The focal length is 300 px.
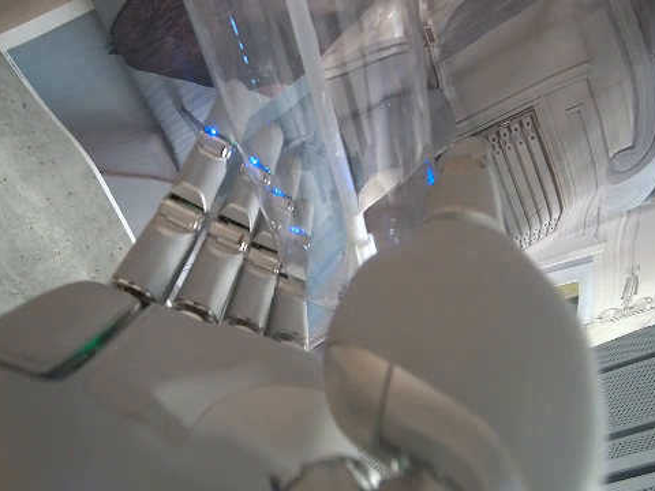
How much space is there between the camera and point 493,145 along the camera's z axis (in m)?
0.468

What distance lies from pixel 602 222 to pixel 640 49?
0.688 feet

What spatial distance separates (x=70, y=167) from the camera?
50.0 centimetres

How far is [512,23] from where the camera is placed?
0.435 meters

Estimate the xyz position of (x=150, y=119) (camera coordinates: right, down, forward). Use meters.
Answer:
(-0.268, -0.176, 0.428)

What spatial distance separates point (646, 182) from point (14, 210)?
87.5 cm

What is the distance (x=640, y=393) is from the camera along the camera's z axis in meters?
1.207

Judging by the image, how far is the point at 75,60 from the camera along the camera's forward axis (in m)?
0.380

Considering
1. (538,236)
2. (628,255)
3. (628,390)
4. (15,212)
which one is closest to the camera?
(15,212)

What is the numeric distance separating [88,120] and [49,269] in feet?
0.681

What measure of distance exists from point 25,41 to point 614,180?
0.803 metres

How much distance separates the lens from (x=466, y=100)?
1.539 feet

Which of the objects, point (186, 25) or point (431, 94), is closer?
point (186, 25)

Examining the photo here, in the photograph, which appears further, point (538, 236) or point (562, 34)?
point (538, 236)

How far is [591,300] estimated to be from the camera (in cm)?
59.2

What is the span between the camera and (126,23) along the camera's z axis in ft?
1.132

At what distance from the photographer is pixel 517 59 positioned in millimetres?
441

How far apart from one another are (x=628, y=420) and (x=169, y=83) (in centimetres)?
161.8

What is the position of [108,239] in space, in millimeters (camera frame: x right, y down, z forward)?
(-417, -11, 524)

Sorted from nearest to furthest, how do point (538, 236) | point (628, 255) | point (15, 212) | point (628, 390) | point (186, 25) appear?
point (186, 25) < point (15, 212) < point (538, 236) < point (628, 255) < point (628, 390)

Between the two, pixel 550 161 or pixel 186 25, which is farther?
pixel 550 161

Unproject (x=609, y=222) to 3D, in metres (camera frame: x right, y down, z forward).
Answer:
(0.411, -0.030, 0.513)

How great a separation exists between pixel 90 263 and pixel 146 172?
0.194 meters
